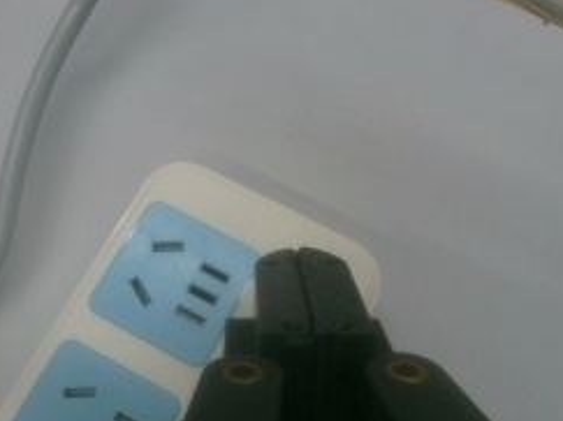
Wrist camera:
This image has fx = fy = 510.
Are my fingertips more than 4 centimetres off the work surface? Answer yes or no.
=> Yes
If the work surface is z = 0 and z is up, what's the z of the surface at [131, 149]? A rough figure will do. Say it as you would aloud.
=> Zero centimetres
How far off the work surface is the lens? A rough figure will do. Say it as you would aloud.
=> Sixteen centimetres
